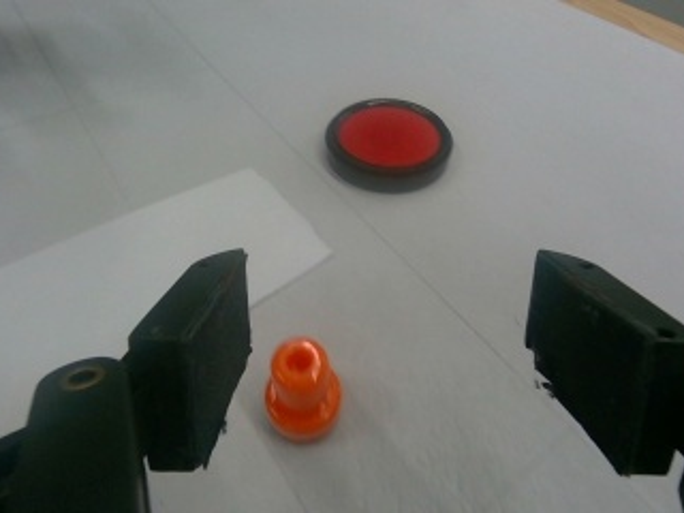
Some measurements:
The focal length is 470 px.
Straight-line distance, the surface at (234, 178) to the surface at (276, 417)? Approx. 14 centimetres.
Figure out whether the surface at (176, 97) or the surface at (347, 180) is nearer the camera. The surface at (347, 180).
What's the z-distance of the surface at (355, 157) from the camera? Approx. 24 centimetres.
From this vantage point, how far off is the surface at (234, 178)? Approx. 25 centimetres.
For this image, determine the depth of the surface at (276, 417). Approx. 15 centimetres.
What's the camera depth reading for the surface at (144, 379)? Approx. 7 centimetres.
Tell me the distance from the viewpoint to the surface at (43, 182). Approx. 25 centimetres.
